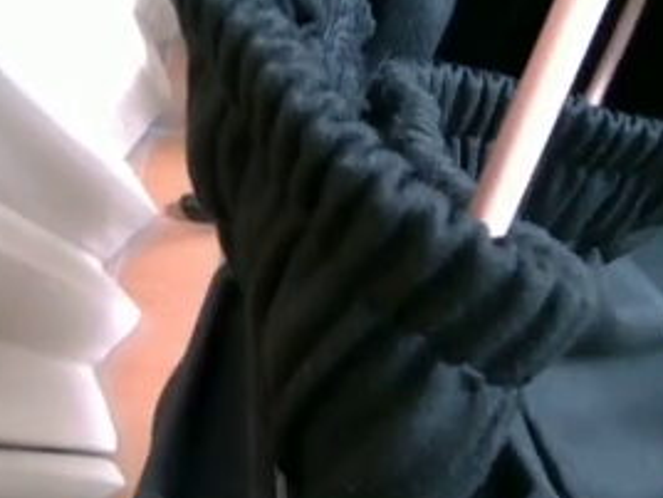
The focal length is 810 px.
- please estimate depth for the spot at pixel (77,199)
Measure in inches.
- That's 46.4 inches.
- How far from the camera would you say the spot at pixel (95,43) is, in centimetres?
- The depth is 115.3 centimetres.
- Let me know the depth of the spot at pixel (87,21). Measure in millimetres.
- It's 1129 millimetres away.
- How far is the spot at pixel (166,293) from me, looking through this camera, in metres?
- It's roughly 1.324 metres from the lens.
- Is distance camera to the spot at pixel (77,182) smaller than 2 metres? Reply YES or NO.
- YES
